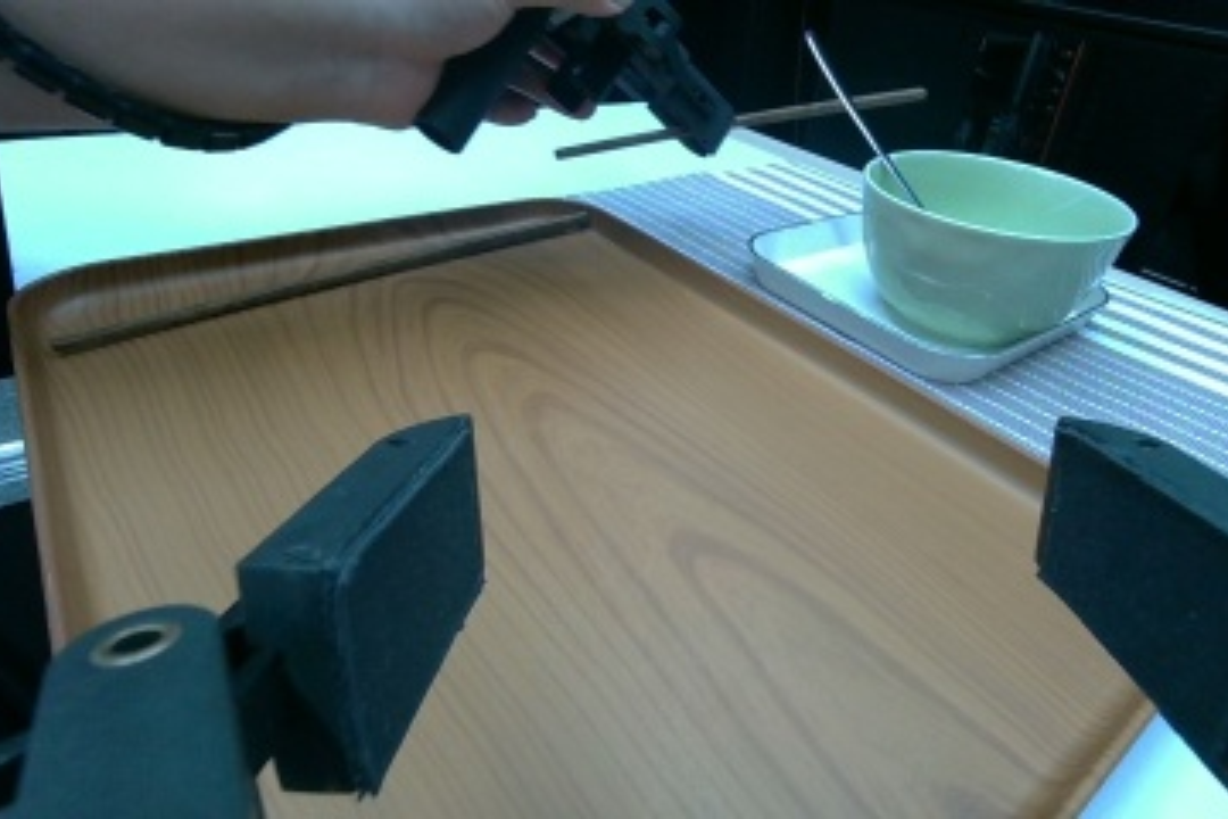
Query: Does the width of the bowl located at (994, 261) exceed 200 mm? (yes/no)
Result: No.
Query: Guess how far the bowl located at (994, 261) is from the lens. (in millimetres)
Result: 303 mm.
